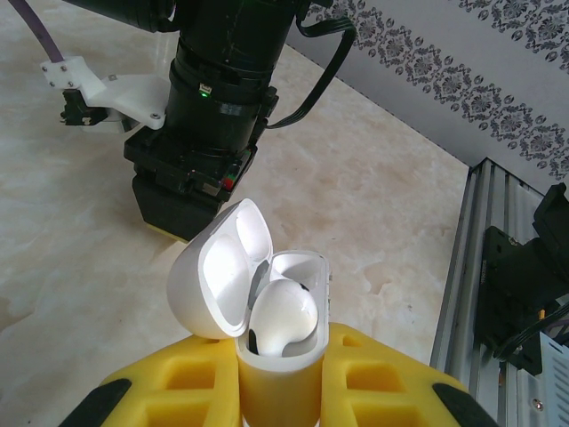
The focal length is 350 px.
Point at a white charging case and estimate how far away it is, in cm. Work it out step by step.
Pixel: (220, 273)
Endpoints: (191, 243), (325, 347)
Apparent size = sqrt((325 - 191)**2 + (347 - 243)**2) = 170 px
Real size ~ 3.7 cm
Depth = focal length * real size / apparent size = 350 * 3.7 / 170 = 7.6 cm
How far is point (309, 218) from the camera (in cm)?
36.7
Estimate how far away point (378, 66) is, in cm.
64.5
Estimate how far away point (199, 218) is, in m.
0.24
